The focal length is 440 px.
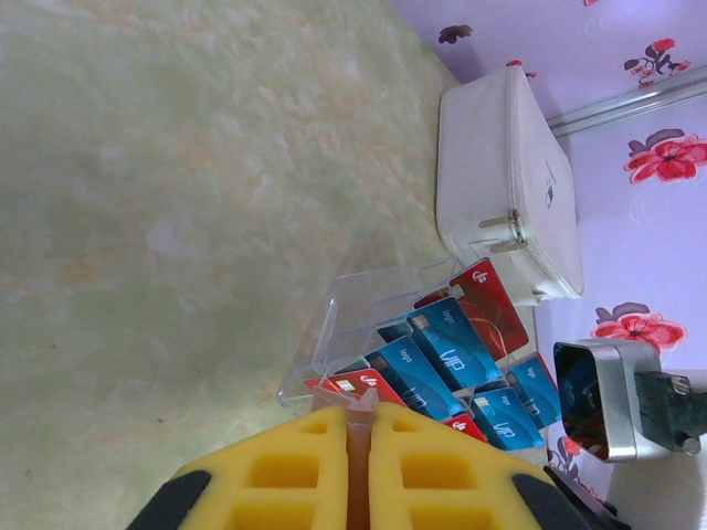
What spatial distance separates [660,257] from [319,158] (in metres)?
0.596

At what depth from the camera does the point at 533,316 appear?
2.459 ft

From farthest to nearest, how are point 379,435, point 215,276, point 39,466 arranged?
point 215,276 > point 39,466 > point 379,435

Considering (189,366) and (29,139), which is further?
(189,366)

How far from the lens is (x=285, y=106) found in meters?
0.310

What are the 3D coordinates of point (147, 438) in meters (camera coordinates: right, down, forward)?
(-0.096, 0.082, 0.201)

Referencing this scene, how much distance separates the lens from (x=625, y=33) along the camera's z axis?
0.558 metres

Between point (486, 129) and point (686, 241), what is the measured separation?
16.04 inches

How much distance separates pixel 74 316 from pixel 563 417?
0.215 metres

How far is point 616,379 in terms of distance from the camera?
0.497 ft

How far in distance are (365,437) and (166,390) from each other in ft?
0.552

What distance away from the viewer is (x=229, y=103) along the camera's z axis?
26.9 centimetres

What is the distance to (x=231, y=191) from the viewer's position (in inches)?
10.31

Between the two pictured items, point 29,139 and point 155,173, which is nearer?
point 29,139

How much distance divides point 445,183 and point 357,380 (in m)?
0.279

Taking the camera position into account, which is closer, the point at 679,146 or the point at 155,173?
the point at 155,173

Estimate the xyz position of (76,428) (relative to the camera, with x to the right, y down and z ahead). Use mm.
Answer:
(-116, 69, 180)

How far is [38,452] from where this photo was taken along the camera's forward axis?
0.552 feet

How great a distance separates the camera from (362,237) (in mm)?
362

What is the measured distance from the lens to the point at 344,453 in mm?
68

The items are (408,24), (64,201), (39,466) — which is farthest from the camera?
(408,24)

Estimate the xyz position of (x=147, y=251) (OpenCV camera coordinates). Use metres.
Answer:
(-0.103, -0.007, 0.215)

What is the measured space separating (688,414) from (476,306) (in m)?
0.149
